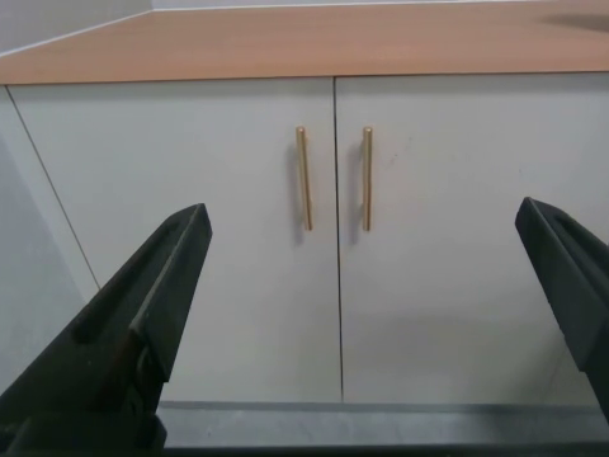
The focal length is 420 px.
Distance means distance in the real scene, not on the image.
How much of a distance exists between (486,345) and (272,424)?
1.580ft

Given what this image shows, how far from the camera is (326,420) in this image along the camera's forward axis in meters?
0.880

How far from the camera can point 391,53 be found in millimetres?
459

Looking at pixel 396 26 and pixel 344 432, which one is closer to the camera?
pixel 396 26

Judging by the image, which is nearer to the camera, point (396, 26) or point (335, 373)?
point (396, 26)

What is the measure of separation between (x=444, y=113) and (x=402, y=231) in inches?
6.71

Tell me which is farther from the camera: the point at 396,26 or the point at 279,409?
the point at 279,409

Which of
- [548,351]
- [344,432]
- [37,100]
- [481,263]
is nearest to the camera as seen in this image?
[37,100]

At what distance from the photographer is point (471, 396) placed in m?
0.770

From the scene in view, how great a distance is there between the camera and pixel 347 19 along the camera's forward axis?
0.712m

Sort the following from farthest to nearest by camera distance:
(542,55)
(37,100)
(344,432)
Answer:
(344,432) → (37,100) → (542,55)

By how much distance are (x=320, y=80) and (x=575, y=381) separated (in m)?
0.706

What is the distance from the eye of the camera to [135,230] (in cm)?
60.5

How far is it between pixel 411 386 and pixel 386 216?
390mm

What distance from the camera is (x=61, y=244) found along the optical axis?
63.5 centimetres

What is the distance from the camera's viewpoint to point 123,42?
0.602 m

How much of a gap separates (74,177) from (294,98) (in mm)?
314

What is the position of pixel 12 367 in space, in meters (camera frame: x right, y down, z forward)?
(-0.384, 0.184, 0.571)

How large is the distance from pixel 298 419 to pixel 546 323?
1.763 feet

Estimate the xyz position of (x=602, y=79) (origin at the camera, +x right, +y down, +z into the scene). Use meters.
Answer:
(0.325, -0.163, 0.428)

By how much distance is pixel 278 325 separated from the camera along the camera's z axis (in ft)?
2.281

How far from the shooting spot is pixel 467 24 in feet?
2.032

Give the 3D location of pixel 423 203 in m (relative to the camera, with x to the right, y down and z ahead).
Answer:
(0.158, -0.033, 0.538)
